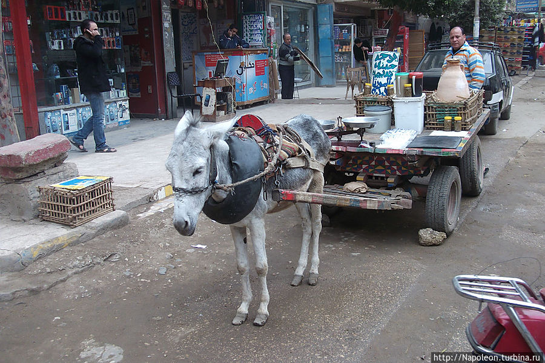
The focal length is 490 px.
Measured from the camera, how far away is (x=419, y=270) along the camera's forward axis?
4.44 metres

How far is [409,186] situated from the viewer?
5.44m

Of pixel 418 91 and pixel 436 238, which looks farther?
pixel 418 91

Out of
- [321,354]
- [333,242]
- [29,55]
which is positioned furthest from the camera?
[29,55]

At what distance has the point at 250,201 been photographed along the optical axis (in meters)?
3.36

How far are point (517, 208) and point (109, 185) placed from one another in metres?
4.95

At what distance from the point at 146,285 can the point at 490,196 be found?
467cm

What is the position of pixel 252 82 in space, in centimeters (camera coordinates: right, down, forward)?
(-57, -277, 1358)

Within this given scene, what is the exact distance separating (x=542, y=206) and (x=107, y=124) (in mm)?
8746

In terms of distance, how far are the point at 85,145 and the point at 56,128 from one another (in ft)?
2.09

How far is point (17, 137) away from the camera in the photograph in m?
6.50

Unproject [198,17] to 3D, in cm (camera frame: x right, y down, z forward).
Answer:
(-220, -489, 1453)

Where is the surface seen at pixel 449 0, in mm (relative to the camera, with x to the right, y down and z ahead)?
(5207, -5305, 14289)

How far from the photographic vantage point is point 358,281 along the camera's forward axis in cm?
429

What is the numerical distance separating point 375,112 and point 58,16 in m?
7.29

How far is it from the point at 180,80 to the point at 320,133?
10440mm

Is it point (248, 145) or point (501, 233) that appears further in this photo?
point (501, 233)

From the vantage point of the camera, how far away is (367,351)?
326cm

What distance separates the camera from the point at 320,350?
3295mm

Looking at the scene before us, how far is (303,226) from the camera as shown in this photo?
4504mm

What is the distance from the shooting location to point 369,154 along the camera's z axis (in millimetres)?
5074

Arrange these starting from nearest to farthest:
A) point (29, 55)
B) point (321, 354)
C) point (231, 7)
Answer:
point (321, 354), point (29, 55), point (231, 7)

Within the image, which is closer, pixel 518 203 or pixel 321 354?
pixel 321 354
